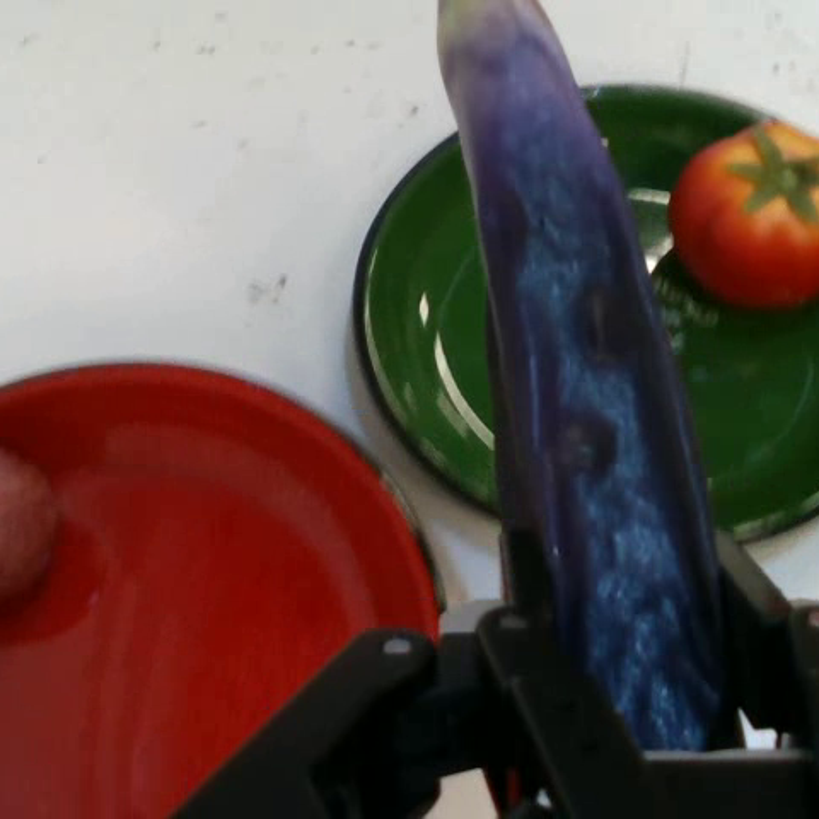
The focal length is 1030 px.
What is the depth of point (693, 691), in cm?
15.3
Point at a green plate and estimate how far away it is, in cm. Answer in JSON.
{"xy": [806, 396], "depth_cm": 42.0}
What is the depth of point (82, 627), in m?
0.391
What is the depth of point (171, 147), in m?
0.504
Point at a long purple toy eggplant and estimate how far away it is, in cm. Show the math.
Location: (606, 482)
Edges: (495, 385), (672, 359)
Size in the image = √((672 − 495)² + (385 − 359)²) = 179 px
Real size ≈ 3.0 cm
Distance from the camera = focal length × real size / size in the image = 1030 × 3.0 / 179 = 17.3 cm
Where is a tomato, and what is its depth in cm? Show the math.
Location: (768, 217)
Edges: (728, 139), (808, 299)
Size in the image = √((808 − 728)² + (299 − 139)²) = 179 px
Real size ≈ 7.0 cm
Distance from the camera = focal length × real size / size in the image = 1030 × 7.0 / 179 = 40.3 cm
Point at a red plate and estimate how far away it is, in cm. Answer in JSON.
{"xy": [231, 545], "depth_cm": 40.2}
